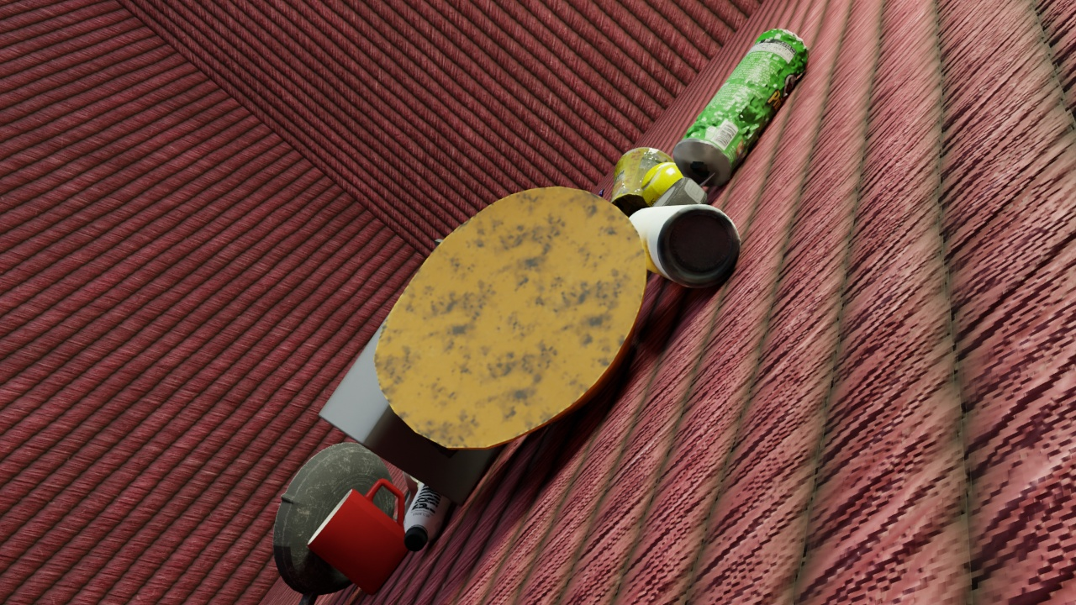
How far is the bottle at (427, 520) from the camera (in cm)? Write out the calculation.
Edges: (431, 489), (409, 550)
True size parallel to the image plane ≈ 7.3 cm
Apparent size = sqrt((431 - 409)^2 + (550 - 489)^2) = 65 px
Focal length ≈ 770 px
Depth = focal length * true size / apparent size = 770 * 7.3 / 65 = 86.5 cm
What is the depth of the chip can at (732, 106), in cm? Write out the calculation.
Edges: (797, 35), (690, 178)
True size parallel to the image plane ≈ 21.1 cm
Apparent size = sqrt((797 - 690)^2 + (178 - 35)^2) = 179 px
Depth = focal length * true size / apparent size = 770 * 21.1 / 179 = 90.8 cm
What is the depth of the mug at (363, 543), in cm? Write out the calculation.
Edges: (400, 490), (338, 571)
True size parallel to the image plane ≈ 12.5 cm
Apparent size = sqrt((400 - 338)^2 + (571 - 490)^2) = 102 px
Depth = focal length * true size / apparent size = 770 * 12.5 / 102 = 94.4 cm
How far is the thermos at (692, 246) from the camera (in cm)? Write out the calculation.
Edges: (643, 245), (741, 245)
True size parallel to the image plane ≈ 8.9 cm
Apparent size = 741 - 643 = 98 px
Depth = focal length * true size / apparent size = 770 * 8.9 / 98 = 69.9 cm
